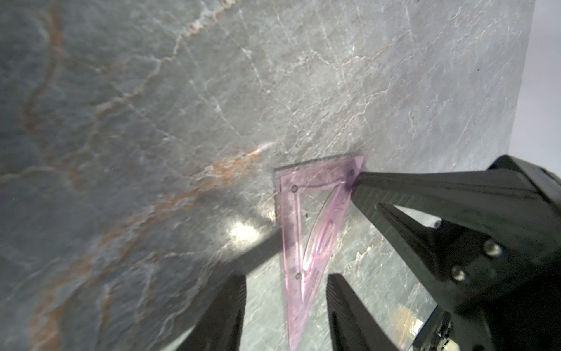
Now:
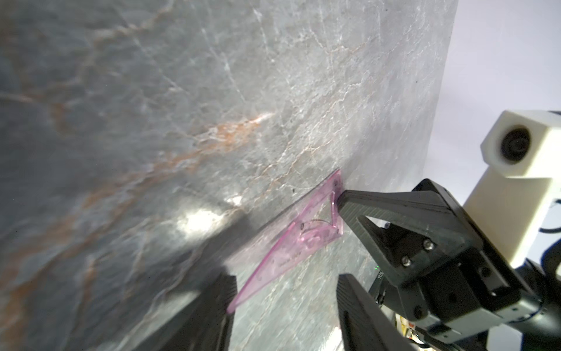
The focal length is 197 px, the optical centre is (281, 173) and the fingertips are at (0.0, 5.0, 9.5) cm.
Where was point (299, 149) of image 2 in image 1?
[311, 173]
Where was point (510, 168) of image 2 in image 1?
out of view
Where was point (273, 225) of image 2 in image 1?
[284, 252]
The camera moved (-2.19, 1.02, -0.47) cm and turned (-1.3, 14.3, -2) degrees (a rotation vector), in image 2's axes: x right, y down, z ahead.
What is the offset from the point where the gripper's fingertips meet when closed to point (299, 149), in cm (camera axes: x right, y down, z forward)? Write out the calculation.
Match in image 1: (311, 173)
Lens distortion: small
Without the rotation = (311, 173) rotated by (1.3, -14.3, 2) degrees = (262, 169)
Shift in x = 262 - 299 = -37 px
Pixels from centre = 262 - 281 = -19 px
Depth = (focal length · move right - pixels from centre · move ahead) / shift = (197 · (-2.19) - (-19) · (-0.47)) / (-37) = (-431.43 - 8.93) / (-37) = -440.36 / (-37) = 11.9 cm
Right of the camera ≈ 1.1 cm
Down from the camera ≈ -1.3 cm
From the fingertips = (right, down, depth) - fingertips = (1.1, -1.3, 11.9) - (0.0, 5.0, 9.5) = (1.1, -6.3, 2.4) cm
Between the fingers? no
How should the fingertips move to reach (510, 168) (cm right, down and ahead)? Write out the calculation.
Match in image 1: out of view, so can't triangulate
Depth ≈ 10.8 cm
Right of the camera = (x - centre x) · depth / focal length = (510 - 281) · 10.8 / 197 = 12.6 cm
Down from the camera = (y - centre y) · depth / focal length = (168 - 173) · 10.8 / 197 = -0.3 cm
From the fingertips = (right, down, depth) - fingertips = (12.6, -0.3, 10.8) - (0.0, 5.0, 9.5) = (12.6, -5.3, 1.3) cm
Between the fingers? no
